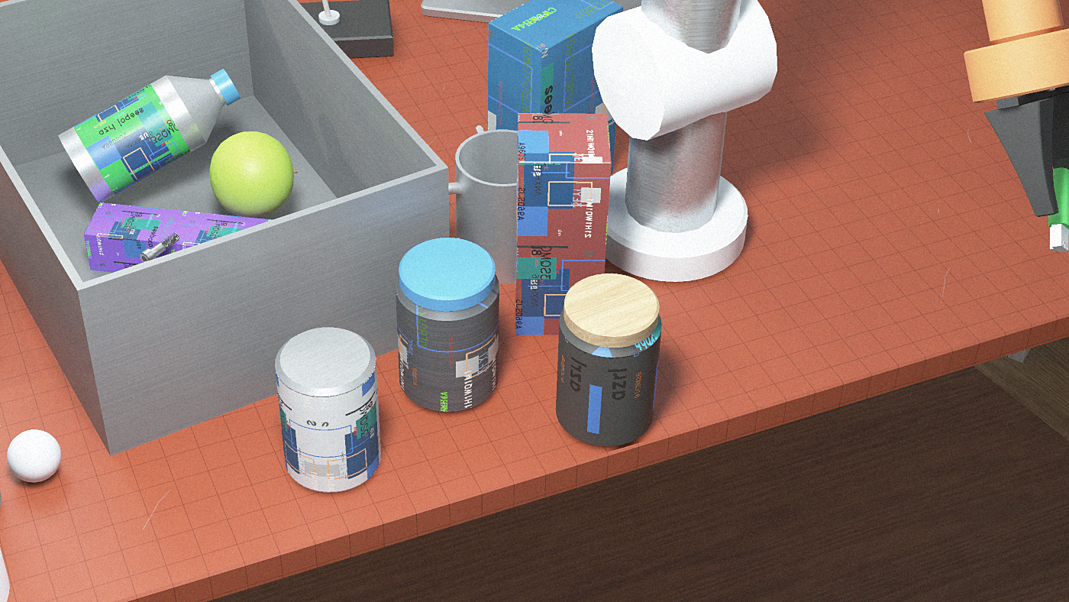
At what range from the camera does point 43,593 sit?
4.115ft

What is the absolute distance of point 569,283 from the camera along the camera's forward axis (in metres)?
1.43

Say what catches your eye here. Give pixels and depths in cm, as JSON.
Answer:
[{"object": "plug", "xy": [1063, 215], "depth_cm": 111.4}, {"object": "bottle", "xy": [146, 131], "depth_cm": 150.0}]

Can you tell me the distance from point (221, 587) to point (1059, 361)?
5.823ft

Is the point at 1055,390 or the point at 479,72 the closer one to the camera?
the point at 479,72

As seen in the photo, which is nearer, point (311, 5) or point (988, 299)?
point (988, 299)

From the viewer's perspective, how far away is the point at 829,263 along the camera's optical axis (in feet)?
5.09

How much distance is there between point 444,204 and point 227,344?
0.20 m

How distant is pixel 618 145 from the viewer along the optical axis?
5.502 ft

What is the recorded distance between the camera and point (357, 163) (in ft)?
5.00

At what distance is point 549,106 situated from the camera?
151.4 centimetres

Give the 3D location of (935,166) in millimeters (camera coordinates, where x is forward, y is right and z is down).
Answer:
(1663, 382, -128)

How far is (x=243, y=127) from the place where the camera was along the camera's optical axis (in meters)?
1.68

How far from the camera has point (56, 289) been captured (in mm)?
1321

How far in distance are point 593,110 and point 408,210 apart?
270 mm

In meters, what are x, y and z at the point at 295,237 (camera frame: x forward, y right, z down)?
(1.323, -0.180, -0.048)

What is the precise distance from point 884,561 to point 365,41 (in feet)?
3.63

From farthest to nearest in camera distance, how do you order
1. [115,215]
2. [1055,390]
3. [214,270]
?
1. [1055,390]
2. [115,215]
3. [214,270]
